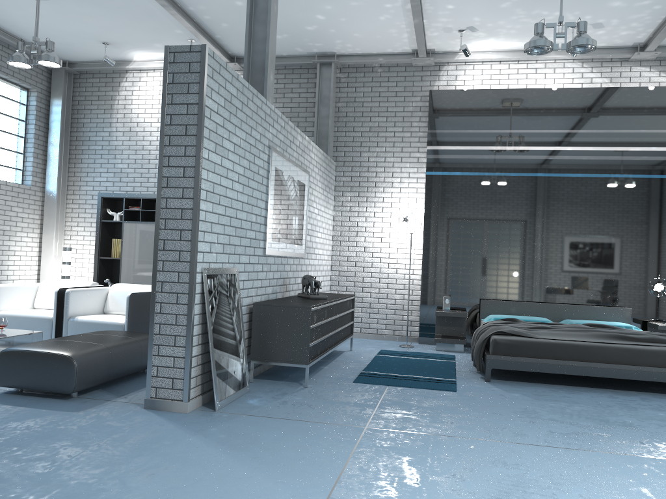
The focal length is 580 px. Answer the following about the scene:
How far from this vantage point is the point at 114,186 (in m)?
9.04

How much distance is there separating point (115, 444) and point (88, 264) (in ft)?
21.4

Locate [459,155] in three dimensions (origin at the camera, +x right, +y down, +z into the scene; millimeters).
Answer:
(1719, -1277, 7838)

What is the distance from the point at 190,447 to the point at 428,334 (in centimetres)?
511

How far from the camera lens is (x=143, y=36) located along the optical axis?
782 cm

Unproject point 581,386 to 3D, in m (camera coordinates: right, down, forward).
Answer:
(2.33, 1.29, 5.41)

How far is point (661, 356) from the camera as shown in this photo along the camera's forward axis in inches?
203

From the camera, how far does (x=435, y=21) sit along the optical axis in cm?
691

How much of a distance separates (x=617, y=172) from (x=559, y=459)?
17.3 feet

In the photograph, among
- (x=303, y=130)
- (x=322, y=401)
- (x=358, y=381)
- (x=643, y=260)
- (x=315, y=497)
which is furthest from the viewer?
(x=303, y=130)

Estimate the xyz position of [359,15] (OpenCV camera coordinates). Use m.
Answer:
(0.32, -2.78, 6.83)

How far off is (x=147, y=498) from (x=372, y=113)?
21.8ft

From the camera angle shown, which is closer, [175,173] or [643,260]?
[175,173]

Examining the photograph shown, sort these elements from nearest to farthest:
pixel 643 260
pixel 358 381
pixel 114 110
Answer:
pixel 358 381 → pixel 643 260 → pixel 114 110

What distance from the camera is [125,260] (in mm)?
8307

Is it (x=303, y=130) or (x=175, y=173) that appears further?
(x=303, y=130)

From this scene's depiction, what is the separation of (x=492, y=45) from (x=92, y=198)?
6.36 metres

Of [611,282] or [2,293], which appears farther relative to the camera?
[611,282]

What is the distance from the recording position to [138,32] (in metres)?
7.69

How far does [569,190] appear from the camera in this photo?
7.53 metres

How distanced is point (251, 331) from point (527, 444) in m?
2.50

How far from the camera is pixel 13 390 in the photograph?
4.27m

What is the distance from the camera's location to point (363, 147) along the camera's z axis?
325 inches
